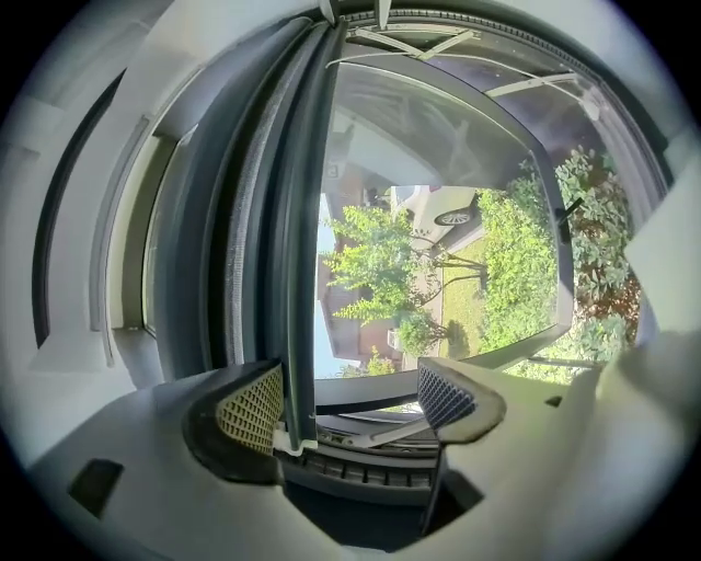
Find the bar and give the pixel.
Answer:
(294, 220)

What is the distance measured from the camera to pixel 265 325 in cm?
8.1

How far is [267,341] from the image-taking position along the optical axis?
0.266 feet

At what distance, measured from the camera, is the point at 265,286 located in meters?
0.081

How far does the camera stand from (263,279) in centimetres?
8.1

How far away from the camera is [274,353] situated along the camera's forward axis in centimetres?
8.0

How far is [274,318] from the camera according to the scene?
7.9cm
